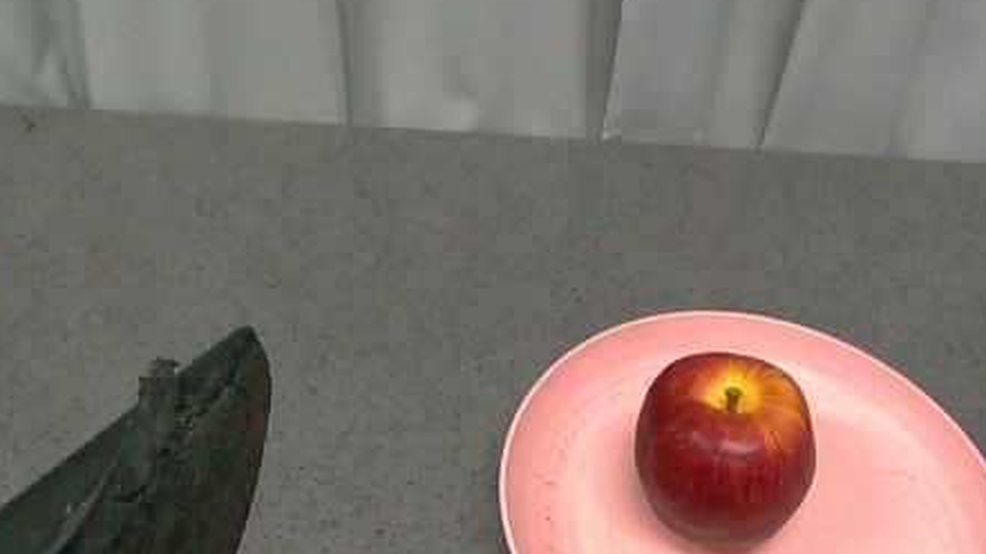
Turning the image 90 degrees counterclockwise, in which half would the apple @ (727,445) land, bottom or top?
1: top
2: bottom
1
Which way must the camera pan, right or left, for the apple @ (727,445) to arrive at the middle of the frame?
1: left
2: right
2
